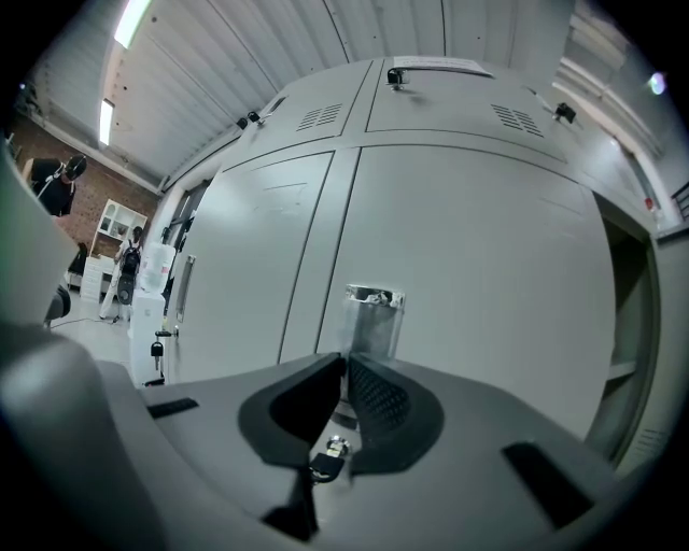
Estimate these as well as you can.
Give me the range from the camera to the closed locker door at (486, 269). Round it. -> The depth is 4 in.
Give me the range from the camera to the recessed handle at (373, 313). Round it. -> The depth is 5 in.
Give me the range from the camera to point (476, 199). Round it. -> The depth is 4 in.
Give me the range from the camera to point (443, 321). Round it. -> The depth is 4 in.
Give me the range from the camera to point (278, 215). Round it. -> The depth is 6 in.
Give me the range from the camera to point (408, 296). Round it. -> The depth is 4 in.
